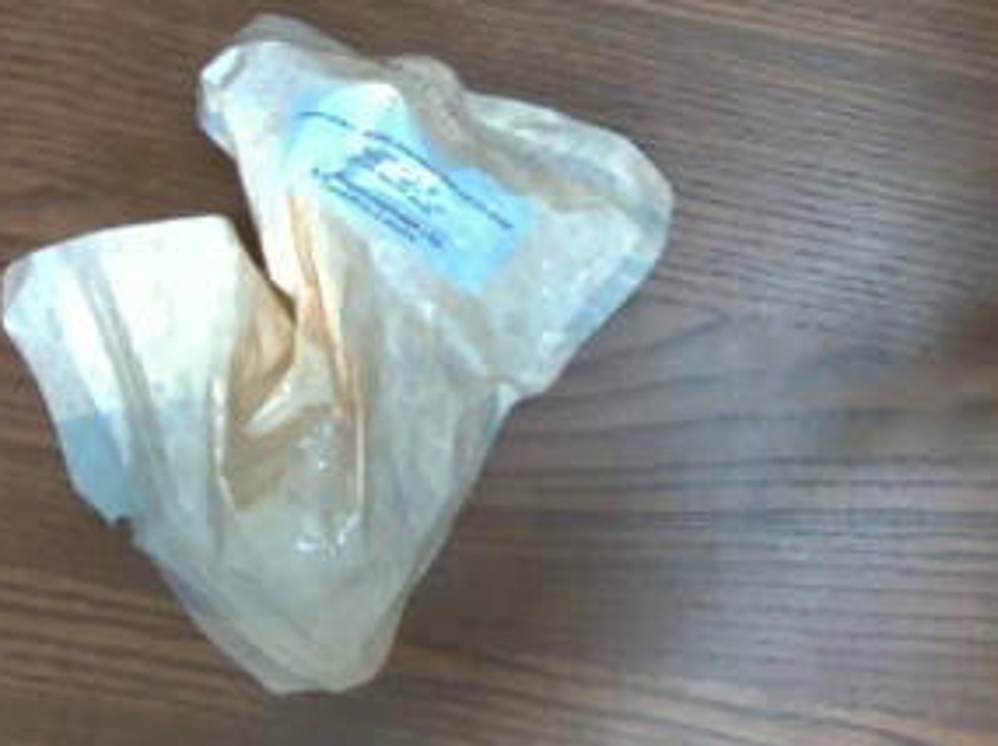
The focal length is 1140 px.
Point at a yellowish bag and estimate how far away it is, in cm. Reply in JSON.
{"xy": [278, 408], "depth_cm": 30.2}
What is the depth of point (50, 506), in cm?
36.3
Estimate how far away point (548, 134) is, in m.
0.337
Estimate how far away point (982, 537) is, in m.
0.380
